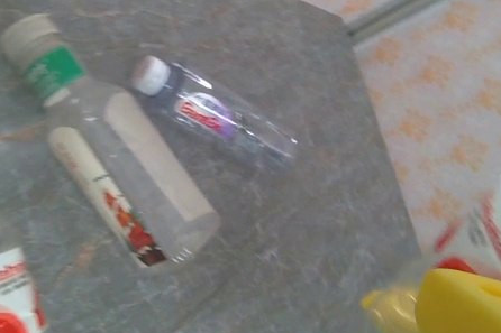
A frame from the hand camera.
Q1. Reading the picture like a line of English text, which of the small purple-labelled bottle at <221, 117> or the green-necked bottle at <119, 170> would you reach last?
A1. the small purple-labelled bottle

Q2. Suppose a toss meant for the small purple-labelled bottle at <221, 117> hit the green-necked bottle at <119, 170> instead. Did it go wide to the right or left of the target, as seen by the camera?
A2. left

Q3. If a printer prints this photo starting from its top edge, which of the small purple-labelled bottle at <221, 117> or the green-necked bottle at <119, 170> gets printed first?
A3. the small purple-labelled bottle

